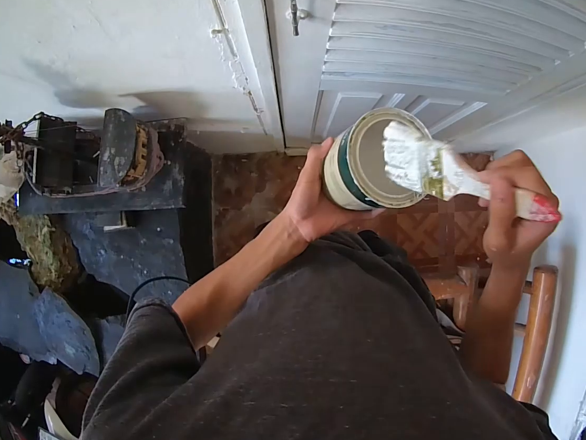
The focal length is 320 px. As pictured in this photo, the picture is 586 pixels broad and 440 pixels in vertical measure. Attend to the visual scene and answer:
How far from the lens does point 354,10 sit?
0.36 meters

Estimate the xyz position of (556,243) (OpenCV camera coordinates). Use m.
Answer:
(1.044, 0.109, 0.976)

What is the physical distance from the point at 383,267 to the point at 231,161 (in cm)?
114.8

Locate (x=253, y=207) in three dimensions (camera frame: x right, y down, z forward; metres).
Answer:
(-0.174, -0.054, 1.405)

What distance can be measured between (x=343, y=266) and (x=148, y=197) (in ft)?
2.15

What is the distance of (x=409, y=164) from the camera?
0.30m

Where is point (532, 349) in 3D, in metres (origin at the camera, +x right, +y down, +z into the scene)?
(0.806, 0.466, 0.821)

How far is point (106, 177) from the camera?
0.60m

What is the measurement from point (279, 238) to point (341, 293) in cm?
12.5

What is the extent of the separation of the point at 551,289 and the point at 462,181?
931mm

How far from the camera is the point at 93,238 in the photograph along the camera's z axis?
37.82 inches

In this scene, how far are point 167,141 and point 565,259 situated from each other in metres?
1.47

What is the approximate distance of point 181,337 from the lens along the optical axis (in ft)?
1.08

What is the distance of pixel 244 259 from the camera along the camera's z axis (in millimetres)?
429

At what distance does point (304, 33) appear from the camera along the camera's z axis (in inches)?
16.95

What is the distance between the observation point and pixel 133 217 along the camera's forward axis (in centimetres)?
93.5

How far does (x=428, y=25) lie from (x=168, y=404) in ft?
1.79

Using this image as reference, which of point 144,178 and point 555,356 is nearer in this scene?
point 144,178

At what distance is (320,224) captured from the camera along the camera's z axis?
0.42 metres
